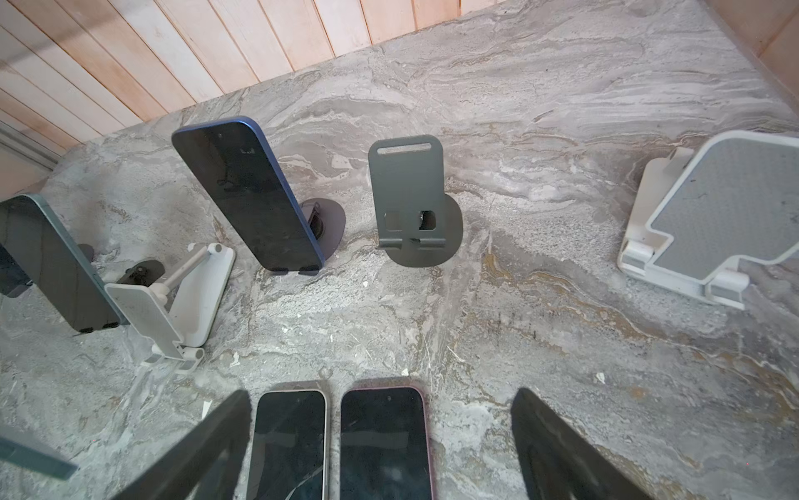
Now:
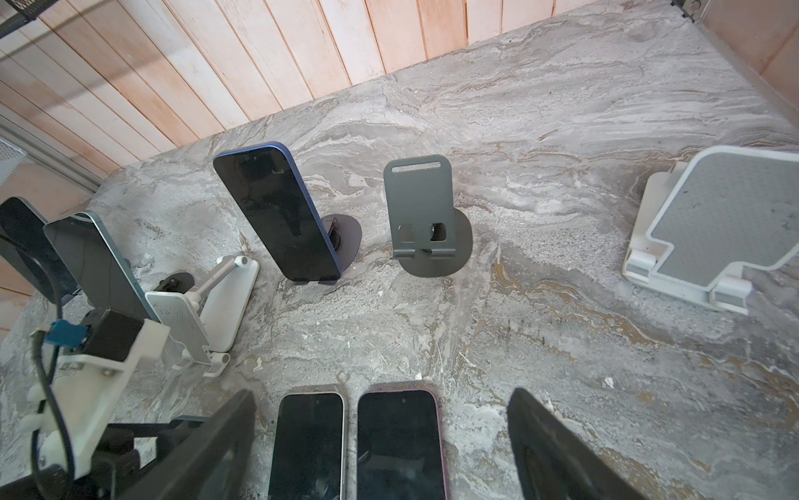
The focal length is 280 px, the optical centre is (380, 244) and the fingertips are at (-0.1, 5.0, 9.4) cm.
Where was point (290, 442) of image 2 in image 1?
[269, 442]
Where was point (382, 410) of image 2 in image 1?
[367, 407]
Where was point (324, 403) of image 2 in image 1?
[305, 401]
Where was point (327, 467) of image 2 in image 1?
[309, 468]
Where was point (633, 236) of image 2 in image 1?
[630, 226]
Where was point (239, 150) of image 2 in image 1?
[201, 125]
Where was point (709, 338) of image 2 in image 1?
[702, 332]
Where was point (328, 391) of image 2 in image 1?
[309, 388]
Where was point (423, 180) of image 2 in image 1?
[412, 163]
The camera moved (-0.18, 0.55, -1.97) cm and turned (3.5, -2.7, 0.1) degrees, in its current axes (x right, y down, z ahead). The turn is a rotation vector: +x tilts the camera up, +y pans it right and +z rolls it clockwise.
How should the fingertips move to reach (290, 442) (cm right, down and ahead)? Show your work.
In image 1: (269, 442)
Lens distortion: small
Without the rotation = (269, 442) rotated by (-3.5, 2.7, -0.1) degrees = (280, 465)
Disparity in y = 465 - 442 = 23 px
Pixels from centre = 465 - 244 = 221 px
Depth = (focal length * move down - pixels from centre * move ahead) / disparity = (280 * 0.55 - 221 * (-1.97)) / 23 = (154 - (-435.37)) / 23 = 589.37 / 23 = 25.6 cm
Right of the camera ~ -8.2 cm
Down from the camera ~ 17.0 cm
From the fingertips = (right, down, depth) - fingertips = (-8.2, 17.0, 25.6) - (-0.1, 5.0, 9.4) = (-8.1, 12.0, 16.2) cm
Would closing now pinch that exact spot? no
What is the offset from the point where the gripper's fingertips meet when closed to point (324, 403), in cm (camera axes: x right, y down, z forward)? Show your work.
In image 1: (305, 401)
Lens distortion: small
Without the rotation = (305, 401) rotated by (-3.5, 2.7, -0.1) degrees = (317, 422)
Disparity in y = 422 - 403 = 19 px
Pixels from centre = 422 - 244 = 178 px
Depth = (focal length * move down - pixels from centre * move ahead) / disparity = (280 * 0.55 - 178 * (-1.97)) / 19 = (154 - (-350.66)) / 19 = 504.66 / 19 = 26.6 cm
Right of the camera ~ -5.3 cm
Down from the camera ~ 14.1 cm
From the fingertips = (right, down, depth) - fingertips = (-5.3, 14.1, 26.6) - (-0.1, 5.0, 9.4) = (-5.2, 9.1, 17.2) cm
Would closing now pinch that exact spot? no
